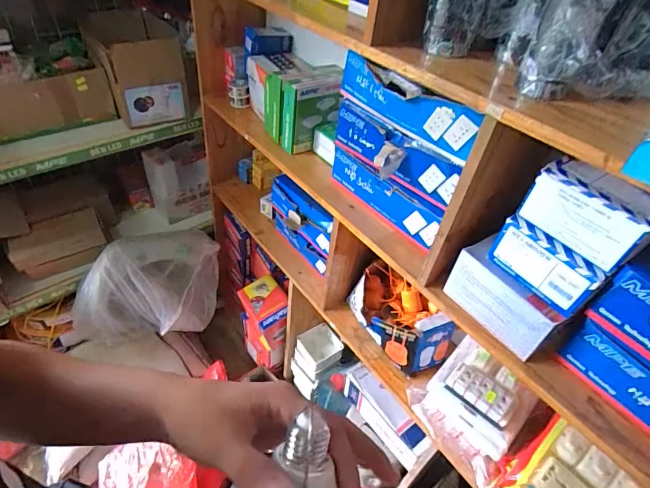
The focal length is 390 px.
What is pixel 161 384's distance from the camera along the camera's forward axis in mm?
273

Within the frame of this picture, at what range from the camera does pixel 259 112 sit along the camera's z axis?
934 mm

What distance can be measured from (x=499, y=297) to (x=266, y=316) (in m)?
0.750

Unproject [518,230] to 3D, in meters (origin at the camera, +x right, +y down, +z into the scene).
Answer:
(0.241, -0.017, 0.505)

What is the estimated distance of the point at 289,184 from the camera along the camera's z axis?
920 mm

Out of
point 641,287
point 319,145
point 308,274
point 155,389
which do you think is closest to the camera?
point 155,389

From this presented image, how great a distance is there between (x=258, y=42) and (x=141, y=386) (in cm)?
85.1

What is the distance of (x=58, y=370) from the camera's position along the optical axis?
0.302 m

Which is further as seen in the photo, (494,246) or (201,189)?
(201,189)

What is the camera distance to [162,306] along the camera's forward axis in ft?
3.854

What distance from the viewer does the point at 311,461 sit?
0.766 feet

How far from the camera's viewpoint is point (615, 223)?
0.428 meters

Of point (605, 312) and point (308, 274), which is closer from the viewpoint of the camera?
point (605, 312)

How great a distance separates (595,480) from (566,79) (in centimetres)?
53.9

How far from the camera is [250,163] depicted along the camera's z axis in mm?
1189

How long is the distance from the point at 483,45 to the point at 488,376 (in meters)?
0.498

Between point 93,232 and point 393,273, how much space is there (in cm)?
90.4

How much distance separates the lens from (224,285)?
4.636 feet

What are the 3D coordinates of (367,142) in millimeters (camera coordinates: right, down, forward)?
(70, -171, 661)

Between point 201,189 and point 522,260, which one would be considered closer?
point 522,260

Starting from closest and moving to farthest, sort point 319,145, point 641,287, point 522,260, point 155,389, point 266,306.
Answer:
point 155,389
point 641,287
point 522,260
point 319,145
point 266,306

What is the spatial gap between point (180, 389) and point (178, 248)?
976 mm

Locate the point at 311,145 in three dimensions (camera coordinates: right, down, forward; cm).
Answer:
(-3.0, -21.6, 85.4)
